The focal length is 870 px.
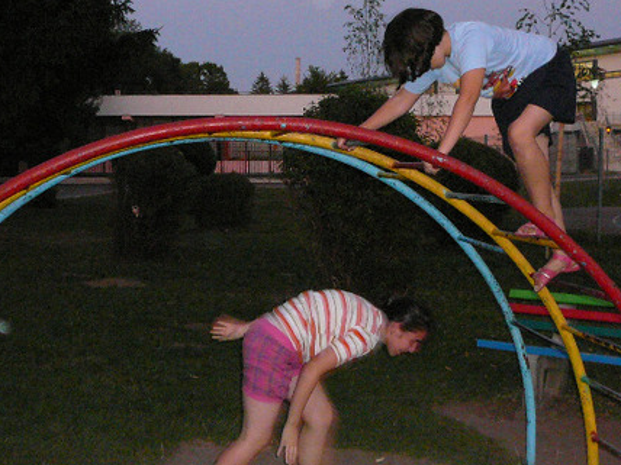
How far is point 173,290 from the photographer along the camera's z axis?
11.2 m

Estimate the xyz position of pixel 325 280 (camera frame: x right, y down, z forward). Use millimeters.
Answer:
(176, 555, 10052)

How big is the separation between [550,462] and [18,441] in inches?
126

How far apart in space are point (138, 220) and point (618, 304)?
35.9ft

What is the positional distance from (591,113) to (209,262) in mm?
40451

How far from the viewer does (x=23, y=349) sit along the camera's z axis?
25.6 feet

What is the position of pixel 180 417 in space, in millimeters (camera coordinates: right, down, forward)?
(-878, 1255, 5859)

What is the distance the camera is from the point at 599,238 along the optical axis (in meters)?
16.1

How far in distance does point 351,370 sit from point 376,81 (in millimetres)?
17255

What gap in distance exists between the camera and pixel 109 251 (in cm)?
1527

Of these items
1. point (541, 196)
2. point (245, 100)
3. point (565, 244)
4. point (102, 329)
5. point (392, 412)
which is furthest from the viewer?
point (245, 100)

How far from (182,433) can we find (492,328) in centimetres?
429

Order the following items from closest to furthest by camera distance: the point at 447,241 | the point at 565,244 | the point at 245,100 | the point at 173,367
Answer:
the point at 565,244, the point at 173,367, the point at 447,241, the point at 245,100

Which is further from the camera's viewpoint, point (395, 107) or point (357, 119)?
point (357, 119)

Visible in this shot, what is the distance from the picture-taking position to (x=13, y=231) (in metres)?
19.0

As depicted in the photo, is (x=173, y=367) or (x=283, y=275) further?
(x=283, y=275)

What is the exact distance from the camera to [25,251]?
1532 centimetres

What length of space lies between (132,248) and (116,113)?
33.9m

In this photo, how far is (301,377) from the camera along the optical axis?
3630 mm

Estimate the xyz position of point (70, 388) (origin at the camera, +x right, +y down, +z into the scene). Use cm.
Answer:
(-181, 118, 653)

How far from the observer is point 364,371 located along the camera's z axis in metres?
7.21

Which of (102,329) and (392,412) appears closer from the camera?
(392,412)

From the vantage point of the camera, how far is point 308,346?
3.86m
